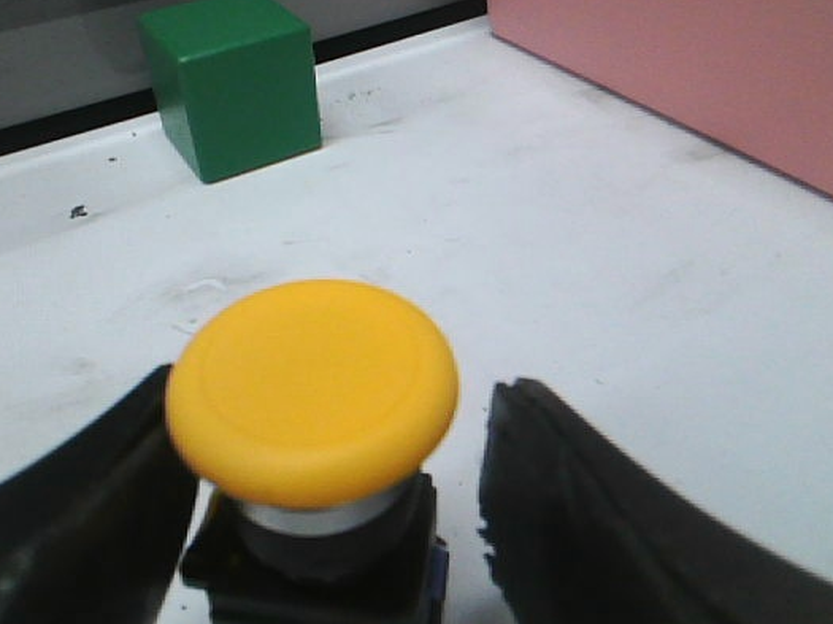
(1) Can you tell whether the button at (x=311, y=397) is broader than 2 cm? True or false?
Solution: true
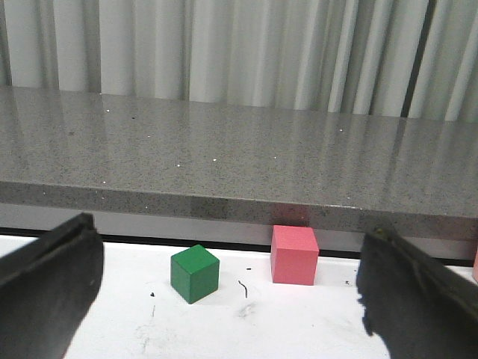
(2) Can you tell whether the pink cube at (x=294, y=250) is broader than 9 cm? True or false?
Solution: false
